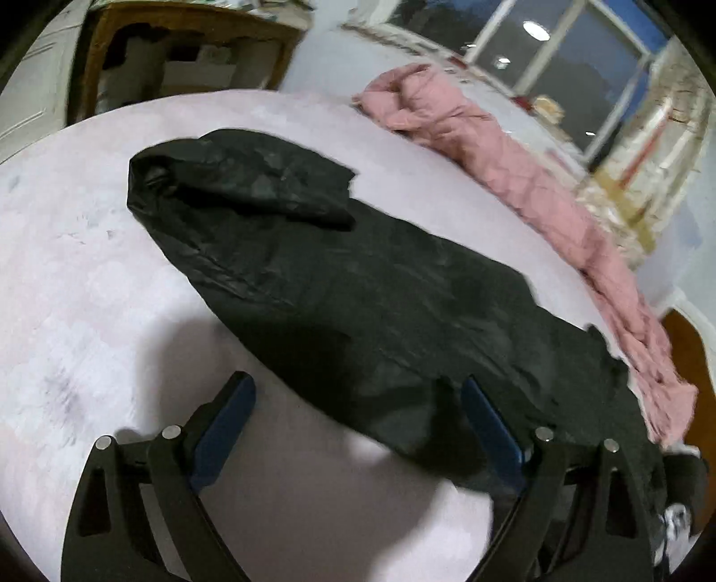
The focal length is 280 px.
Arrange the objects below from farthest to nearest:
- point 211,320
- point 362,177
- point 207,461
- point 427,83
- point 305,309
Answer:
point 427,83
point 362,177
point 305,309
point 211,320
point 207,461

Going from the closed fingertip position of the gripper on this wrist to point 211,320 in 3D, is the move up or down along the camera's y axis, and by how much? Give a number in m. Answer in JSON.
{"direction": "up", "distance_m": 0.025}

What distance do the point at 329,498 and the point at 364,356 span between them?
0.247ft

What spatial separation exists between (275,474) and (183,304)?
0.290 ft

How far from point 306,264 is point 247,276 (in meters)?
0.037

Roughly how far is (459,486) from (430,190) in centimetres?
41.1

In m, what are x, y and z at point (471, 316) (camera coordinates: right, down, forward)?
(0.090, 0.014, 0.200)

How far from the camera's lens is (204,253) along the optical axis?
13.4 cm

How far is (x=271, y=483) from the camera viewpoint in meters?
0.086

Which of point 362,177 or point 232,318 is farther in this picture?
point 362,177

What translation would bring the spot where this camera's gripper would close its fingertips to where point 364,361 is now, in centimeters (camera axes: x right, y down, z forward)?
(0.4, -0.2, 1.1)

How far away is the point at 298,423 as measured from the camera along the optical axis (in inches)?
4.27

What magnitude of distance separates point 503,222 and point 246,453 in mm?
627

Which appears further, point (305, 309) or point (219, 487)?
point (305, 309)

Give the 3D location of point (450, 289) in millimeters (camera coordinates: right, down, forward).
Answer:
(74, -7, 209)

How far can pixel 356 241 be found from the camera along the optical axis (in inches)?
7.84

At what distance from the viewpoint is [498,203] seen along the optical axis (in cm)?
66.9

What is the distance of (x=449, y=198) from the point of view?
0.437 metres

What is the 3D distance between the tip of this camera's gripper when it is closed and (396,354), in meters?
0.032

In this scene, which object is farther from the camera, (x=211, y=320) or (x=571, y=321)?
(x=571, y=321)

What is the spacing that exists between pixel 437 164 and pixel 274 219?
56.8 centimetres

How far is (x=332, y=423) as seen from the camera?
0.115m

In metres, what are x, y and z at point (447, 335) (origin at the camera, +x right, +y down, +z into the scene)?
(0.062, 0.025, 0.178)

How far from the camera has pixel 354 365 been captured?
138 millimetres

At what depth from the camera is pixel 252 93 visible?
0.407 m

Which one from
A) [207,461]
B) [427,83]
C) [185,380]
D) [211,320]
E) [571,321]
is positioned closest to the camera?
[207,461]

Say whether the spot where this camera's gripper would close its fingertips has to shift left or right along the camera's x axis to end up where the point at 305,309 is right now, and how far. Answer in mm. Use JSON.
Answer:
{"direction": "left", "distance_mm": 27}
